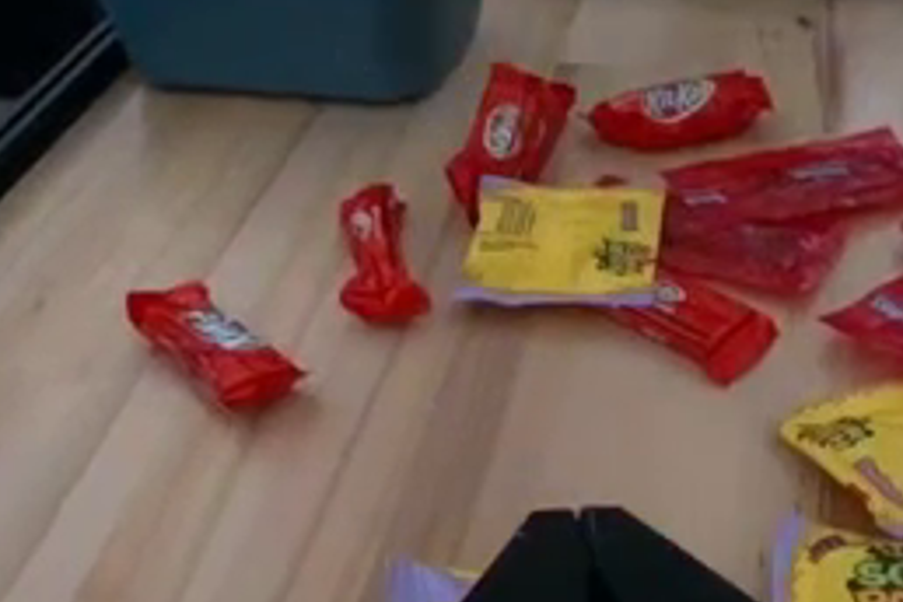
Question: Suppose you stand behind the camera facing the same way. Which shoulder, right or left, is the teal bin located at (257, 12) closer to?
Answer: Left

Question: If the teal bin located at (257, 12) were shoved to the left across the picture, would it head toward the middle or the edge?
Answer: The edge

